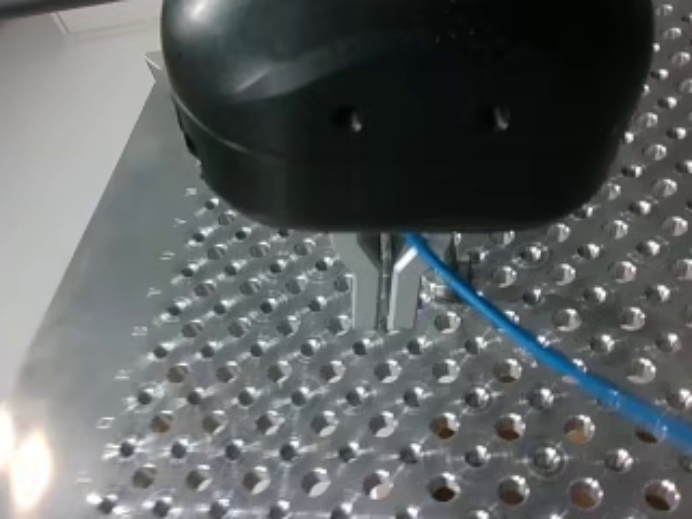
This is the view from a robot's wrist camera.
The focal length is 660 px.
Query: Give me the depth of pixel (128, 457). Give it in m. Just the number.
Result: 0.227
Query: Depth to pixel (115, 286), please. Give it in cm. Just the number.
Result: 28.4
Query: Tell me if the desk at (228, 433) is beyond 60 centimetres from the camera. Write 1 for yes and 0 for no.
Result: 0
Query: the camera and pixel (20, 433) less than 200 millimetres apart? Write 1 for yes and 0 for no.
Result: 0
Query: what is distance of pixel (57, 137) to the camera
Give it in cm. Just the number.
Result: 166.3
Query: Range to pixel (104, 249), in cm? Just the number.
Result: 30.0
